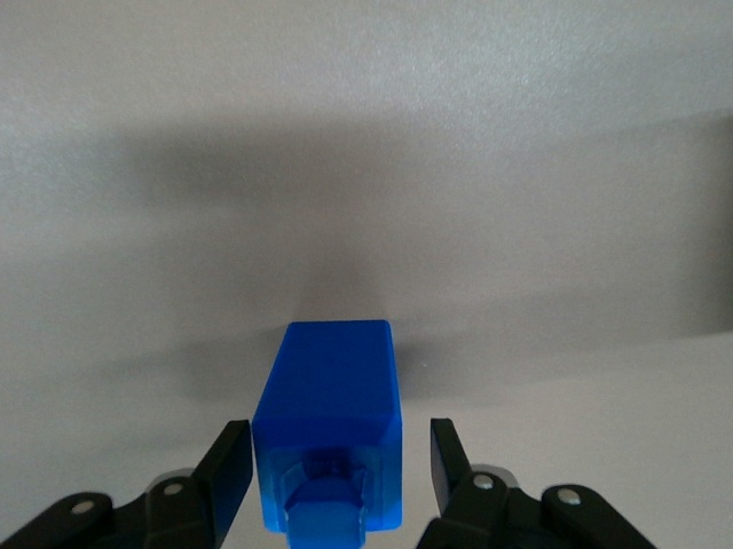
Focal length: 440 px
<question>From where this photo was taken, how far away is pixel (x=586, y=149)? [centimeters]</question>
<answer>17.5 centimeters from the camera.</answer>
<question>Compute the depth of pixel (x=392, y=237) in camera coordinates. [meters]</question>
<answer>The depth is 0.184 meters.</answer>
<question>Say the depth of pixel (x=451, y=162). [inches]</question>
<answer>It's about 6.9 inches away.</answer>
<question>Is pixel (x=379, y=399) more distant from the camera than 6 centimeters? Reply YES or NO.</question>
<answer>YES.</answer>
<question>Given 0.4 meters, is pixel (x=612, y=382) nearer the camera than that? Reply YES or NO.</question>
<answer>YES.</answer>
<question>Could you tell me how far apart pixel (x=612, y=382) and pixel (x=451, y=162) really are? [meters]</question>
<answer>Best guess: 0.131 meters.</answer>
